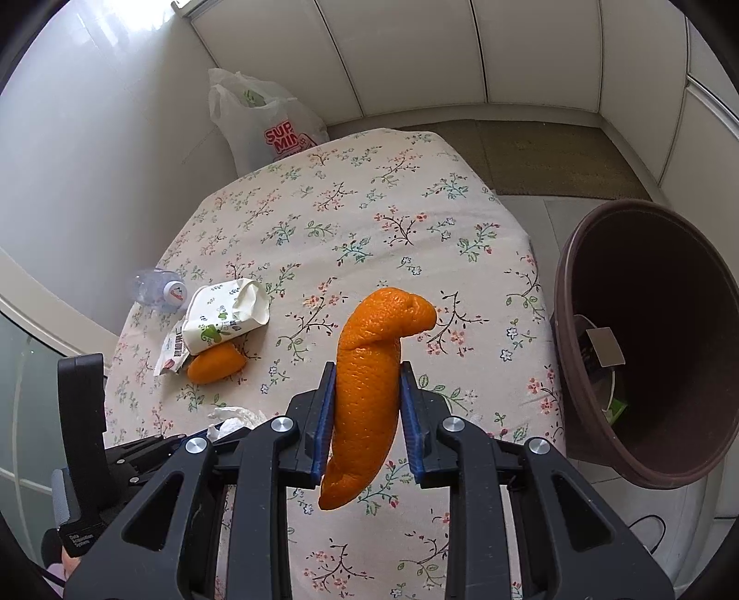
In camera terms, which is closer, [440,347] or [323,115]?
[440,347]

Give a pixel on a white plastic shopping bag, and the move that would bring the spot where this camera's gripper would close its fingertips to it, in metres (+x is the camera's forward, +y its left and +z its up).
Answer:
(263, 120), offset (0.509, 0.296, 0.540)

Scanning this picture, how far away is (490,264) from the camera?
0.227 metres

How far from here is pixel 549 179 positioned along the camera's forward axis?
0.567 meters

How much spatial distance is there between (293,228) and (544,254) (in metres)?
0.470

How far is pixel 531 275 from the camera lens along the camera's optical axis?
0.213 meters

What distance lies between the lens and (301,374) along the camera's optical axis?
230 millimetres

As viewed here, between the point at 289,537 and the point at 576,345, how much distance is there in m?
0.252

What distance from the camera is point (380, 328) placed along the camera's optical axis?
107 millimetres

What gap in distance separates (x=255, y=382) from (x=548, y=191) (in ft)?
2.319

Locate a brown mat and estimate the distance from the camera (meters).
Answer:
(545, 157), 0.605 meters

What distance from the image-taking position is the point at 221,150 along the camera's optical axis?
71.2cm

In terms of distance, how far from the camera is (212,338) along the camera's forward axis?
233mm

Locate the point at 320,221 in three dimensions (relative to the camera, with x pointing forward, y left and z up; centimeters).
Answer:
(31.3, 5.6, 9.1)

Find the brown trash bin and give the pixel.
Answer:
(656, 333)

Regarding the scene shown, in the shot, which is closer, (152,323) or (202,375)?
(202,375)

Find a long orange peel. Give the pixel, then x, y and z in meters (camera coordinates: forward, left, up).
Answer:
[370, 369], at (0.104, 0.000, -0.025)

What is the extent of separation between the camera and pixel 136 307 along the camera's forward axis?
0.387 meters

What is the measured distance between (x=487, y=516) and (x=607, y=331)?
1.178ft

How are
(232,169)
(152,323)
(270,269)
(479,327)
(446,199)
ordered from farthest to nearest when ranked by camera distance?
(232,169) > (152,323) > (270,269) > (446,199) > (479,327)

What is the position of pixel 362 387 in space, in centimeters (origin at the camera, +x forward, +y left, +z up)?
(10.1, 0.3, -3.2)
